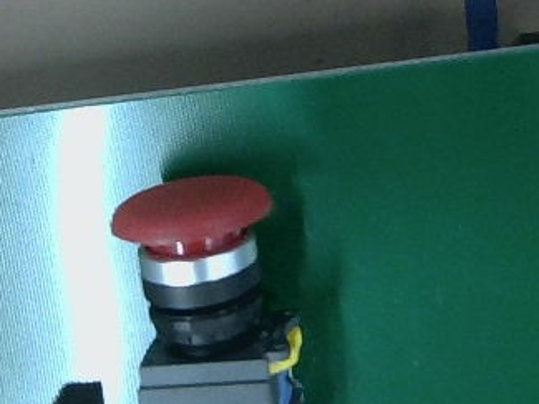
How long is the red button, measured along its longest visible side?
Roughly 39 mm.
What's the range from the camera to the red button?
Roughly 180 mm.
